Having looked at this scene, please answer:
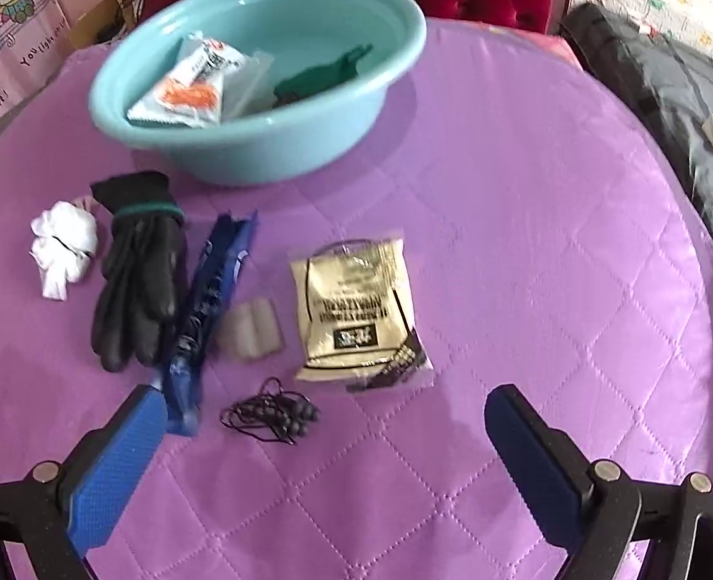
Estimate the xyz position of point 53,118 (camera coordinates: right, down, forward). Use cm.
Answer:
(-38.9, -22.1, 35.1)

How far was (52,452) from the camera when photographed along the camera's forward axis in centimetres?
19.9

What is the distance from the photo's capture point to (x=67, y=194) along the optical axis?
0.297 meters

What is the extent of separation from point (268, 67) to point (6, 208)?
331 millimetres

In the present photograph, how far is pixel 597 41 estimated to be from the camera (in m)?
0.824

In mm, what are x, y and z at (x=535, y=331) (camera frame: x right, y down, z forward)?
(112, 26, 223)

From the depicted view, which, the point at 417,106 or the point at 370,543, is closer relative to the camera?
the point at 370,543

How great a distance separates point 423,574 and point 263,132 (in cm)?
25.5

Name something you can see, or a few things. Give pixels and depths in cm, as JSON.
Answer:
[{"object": "small pale roll", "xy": [251, 331], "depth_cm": 22.5}, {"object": "dark blue sock", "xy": [210, 293], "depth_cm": 22.9}, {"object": "cream packet", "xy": [358, 309], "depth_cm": 22.5}, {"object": "dark green cloth", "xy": [323, 79], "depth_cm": 28.3}, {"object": "purple quilted mat", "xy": [525, 281], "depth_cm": 23.9}, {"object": "crumpled white cloth", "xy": [62, 243], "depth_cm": 23.4}]

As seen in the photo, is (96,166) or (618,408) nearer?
(618,408)

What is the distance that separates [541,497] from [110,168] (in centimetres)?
40.4

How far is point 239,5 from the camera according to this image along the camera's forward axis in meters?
0.312

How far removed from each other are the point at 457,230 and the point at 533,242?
5.5 cm

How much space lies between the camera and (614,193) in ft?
0.865

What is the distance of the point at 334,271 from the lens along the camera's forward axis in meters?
0.238

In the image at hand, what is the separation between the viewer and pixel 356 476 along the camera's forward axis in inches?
7.72

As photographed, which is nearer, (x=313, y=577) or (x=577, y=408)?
(x=313, y=577)

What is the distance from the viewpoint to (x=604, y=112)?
30.8 cm
